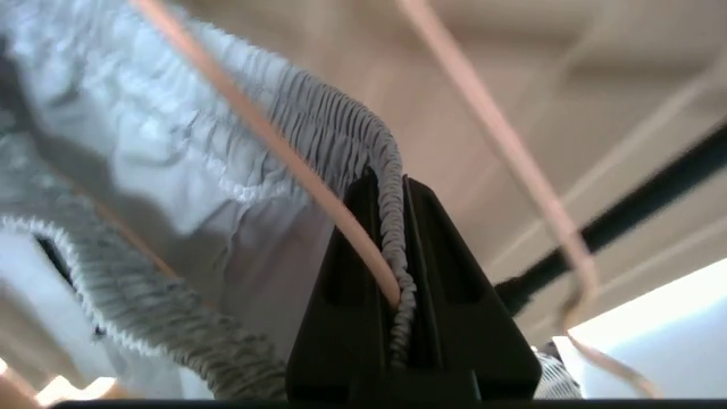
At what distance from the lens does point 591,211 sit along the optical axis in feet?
1.96

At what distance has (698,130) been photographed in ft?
1.65

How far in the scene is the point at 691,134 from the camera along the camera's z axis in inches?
20.04

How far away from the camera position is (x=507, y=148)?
42.8 centimetres

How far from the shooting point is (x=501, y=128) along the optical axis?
404 mm
